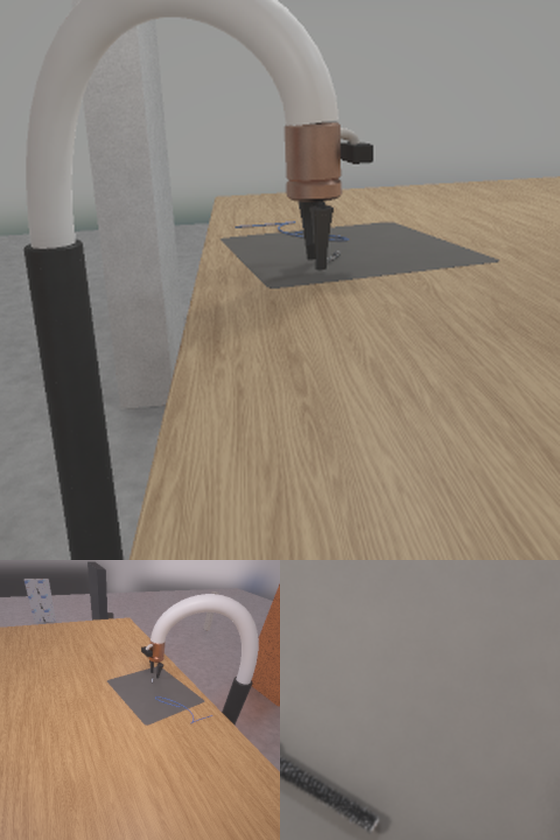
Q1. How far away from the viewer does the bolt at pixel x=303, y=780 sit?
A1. 128 mm.

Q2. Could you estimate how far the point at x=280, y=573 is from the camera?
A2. 132 mm.

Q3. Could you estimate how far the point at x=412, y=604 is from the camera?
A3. 134 mm.

